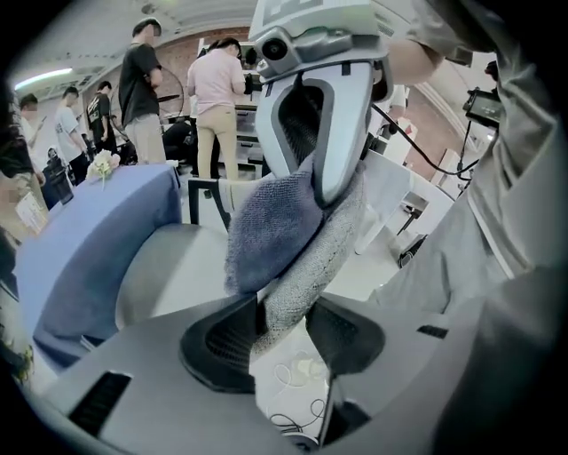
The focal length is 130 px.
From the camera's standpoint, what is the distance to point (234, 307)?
6.2 centimetres

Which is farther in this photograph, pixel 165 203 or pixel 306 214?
pixel 165 203

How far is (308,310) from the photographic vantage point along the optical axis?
0.248 ft

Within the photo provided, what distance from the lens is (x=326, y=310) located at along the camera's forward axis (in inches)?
2.47

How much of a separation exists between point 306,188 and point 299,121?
0.08m

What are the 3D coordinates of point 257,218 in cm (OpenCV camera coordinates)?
(-1.7, -0.6, 8.7)

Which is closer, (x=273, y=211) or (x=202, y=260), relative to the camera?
(x=273, y=211)

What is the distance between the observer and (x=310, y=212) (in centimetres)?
9.4

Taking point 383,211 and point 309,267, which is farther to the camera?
point 383,211

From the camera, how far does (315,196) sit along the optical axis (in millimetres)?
96

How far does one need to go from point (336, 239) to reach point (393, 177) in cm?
101.1

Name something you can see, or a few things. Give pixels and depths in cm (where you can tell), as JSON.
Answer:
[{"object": "grey woven band", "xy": [311, 266]}, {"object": "cloth", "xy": [265, 232], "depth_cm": 8.9}]

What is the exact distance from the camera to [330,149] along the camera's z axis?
0.271ft

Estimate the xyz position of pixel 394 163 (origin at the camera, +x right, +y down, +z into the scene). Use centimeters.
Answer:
(74.4, -42.9, 69.9)

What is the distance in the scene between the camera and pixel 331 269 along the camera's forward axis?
7.1 centimetres

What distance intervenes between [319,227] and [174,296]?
43.3cm

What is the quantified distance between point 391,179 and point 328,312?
1042 mm

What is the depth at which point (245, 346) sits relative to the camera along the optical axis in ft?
0.21
